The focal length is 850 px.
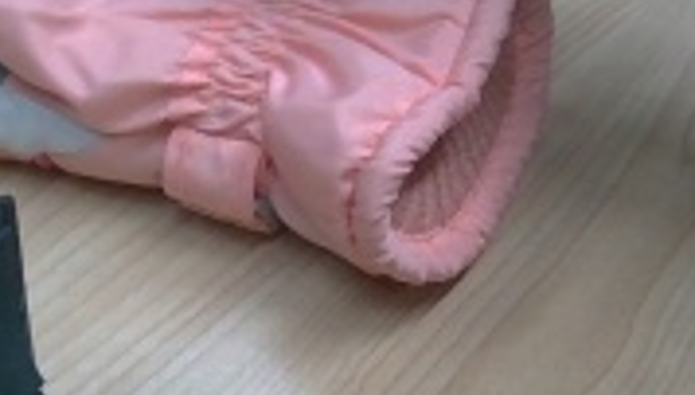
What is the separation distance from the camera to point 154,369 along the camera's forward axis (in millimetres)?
161

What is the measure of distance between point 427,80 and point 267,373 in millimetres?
64

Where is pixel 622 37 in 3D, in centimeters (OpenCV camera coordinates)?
(8.5, -4.9, 26.1)

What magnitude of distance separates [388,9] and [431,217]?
0.043 meters

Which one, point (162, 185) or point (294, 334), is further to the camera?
point (162, 185)

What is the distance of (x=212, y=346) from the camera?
0.166 meters

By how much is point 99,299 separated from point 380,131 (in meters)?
0.069

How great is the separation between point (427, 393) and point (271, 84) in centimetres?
6.7

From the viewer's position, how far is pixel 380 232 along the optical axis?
154mm

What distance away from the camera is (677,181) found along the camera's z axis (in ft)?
0.677

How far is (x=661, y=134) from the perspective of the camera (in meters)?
0.222

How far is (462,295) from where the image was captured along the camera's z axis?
177 mm

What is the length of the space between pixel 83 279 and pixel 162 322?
22 millimetres

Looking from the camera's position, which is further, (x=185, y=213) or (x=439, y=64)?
(x=185, y=213)

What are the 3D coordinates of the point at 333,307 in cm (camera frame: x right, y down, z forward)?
(-0.3, 2.2, 17.4)

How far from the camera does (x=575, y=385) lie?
15.9 cm

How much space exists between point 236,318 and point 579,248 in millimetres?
77

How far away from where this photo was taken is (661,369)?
0.532 feet

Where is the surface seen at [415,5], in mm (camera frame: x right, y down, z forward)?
(14, -38, 170)

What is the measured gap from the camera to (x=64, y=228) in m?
0.191

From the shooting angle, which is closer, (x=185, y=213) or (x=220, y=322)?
(x=220, y=322)
